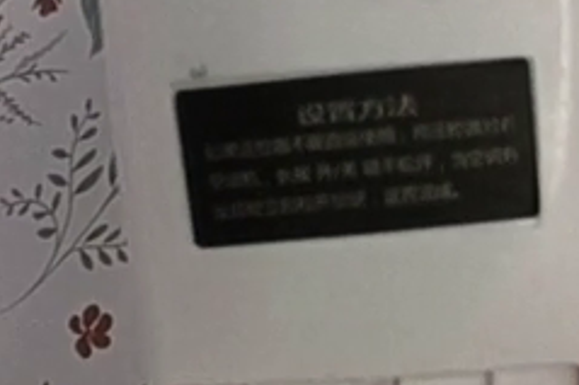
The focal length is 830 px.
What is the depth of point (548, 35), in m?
0.082
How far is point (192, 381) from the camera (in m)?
0.087
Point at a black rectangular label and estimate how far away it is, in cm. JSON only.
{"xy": [393, 151], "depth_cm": 8.4}
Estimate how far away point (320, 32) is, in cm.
8.2
